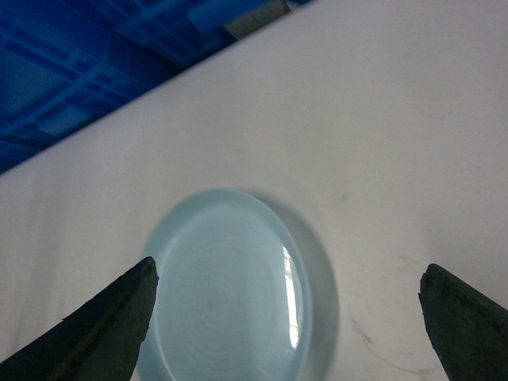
camera image wise should i go up or down to be aiming at the blue tray near 227,298
A) down
B) up
A) down
My fingers vs the blue tray near 227,298: how far apart, left to right?
A) 3.6 centimeters to the right
B) 3.6 centimeters to the left
B) 3.6 centimeters to the left
How deep is the blue tray near 227,298 relative to the fingertips, in the gripper's pointing direction?
A) 10.3 centimeters
B) 5.0 centimeters
C) 3.5 centimeters
D) 7.2 centimeters
A) 10.3 centimeters
